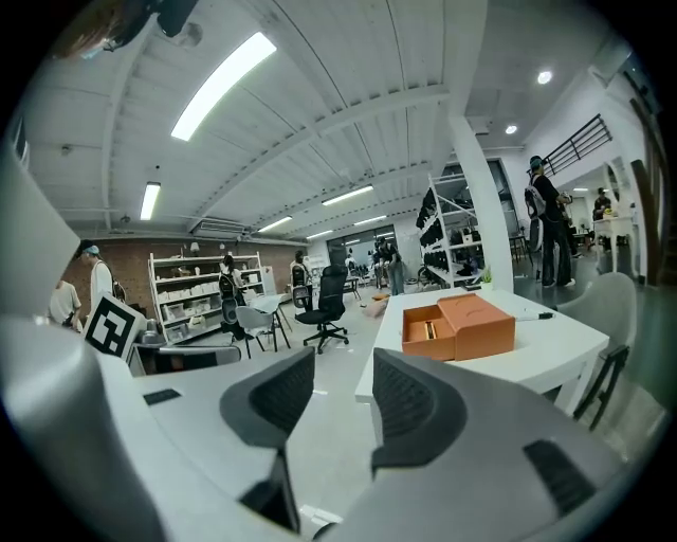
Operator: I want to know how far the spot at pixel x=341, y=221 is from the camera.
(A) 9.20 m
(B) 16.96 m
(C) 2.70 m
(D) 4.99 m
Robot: D
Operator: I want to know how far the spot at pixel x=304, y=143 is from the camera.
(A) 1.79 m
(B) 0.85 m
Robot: A
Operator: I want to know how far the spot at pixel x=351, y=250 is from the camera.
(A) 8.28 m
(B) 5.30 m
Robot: B
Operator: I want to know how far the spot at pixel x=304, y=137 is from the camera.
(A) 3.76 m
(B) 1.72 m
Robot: B
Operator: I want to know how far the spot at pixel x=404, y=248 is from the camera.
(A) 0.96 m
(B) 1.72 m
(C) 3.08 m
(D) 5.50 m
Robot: D
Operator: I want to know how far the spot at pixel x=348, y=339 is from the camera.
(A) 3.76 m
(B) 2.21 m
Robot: B
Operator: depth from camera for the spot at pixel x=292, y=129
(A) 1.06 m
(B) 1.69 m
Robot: B
